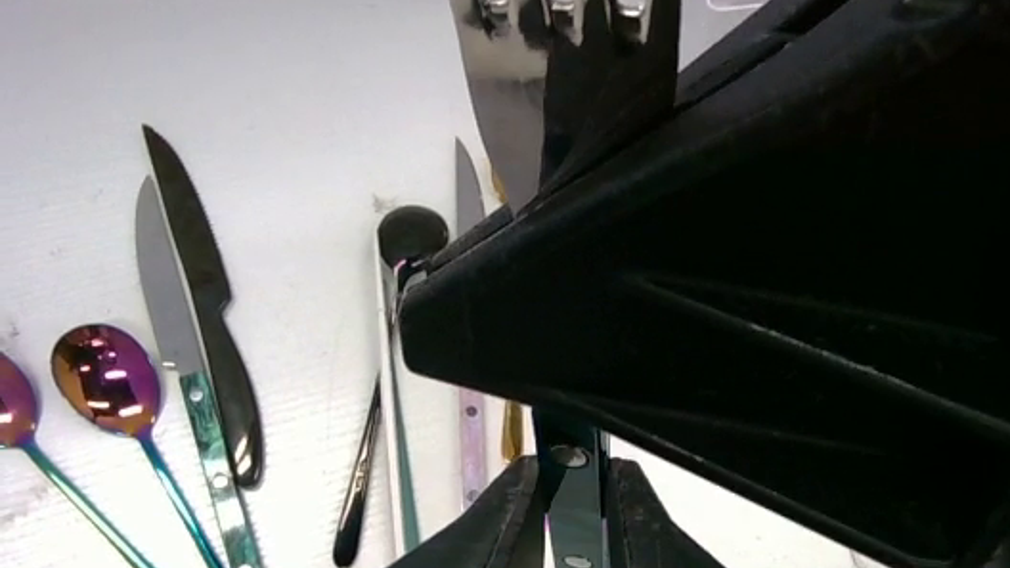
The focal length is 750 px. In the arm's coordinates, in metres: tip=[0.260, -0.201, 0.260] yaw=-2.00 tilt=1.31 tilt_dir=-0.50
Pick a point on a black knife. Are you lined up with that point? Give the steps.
Black knife: at (184, 211)
Going straight down, the gripper lands at: (575, 475)
Offset right in the image ~ -0.165 m
Offset up in the image ~ 0.203 m
Image right, in the arm's axes = (cos(yaw), sin(yaw)) = (cos(-2.00), sin(-2.00)) = (-0.416, -0.909)
Image up, in the arm's axes = (-sin(yaw), cos(yaw)) = (0.909, -0.416)
Move = offset right * image right + offset up * image up = -0.165 * (-0.416, -0.909) + 0.203 * (0.909, -0.416) = (0.253, 0.066) m
Target = tip + move = (0.260, -0.201) + (0.253, 0.066) = (0.513, -0.135) m
Distance to move = sqrt(0.253**2 + 0.066**2) = 0.261 m
Lined up (within 0.02 m)? 0.261 >= 0.02, so no
